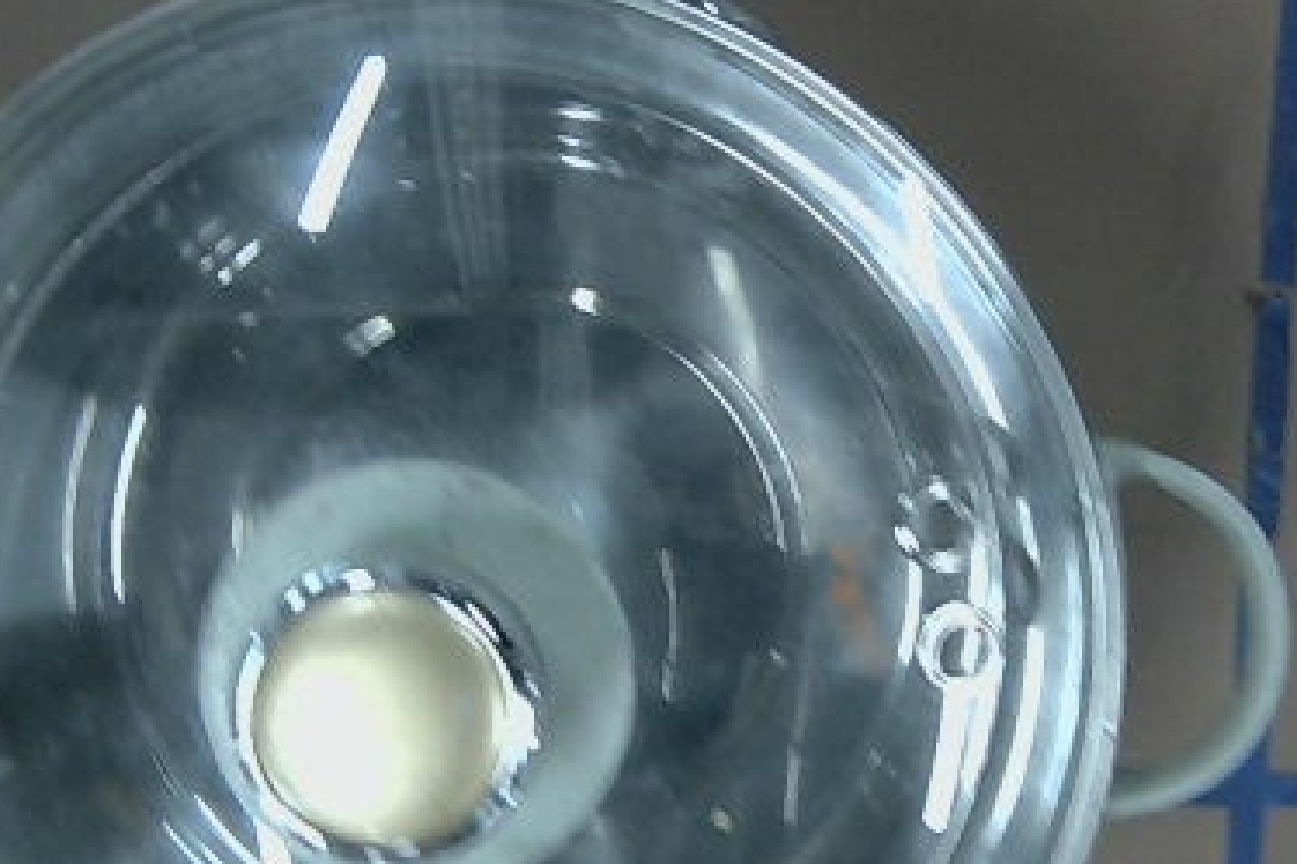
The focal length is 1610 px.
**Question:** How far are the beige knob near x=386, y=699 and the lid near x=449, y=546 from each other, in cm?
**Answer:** ~3.0 cm

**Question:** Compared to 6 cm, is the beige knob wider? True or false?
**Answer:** false

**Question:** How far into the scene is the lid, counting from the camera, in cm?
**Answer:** ~25.3 cm

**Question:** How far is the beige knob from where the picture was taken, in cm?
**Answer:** ~23.3 cm

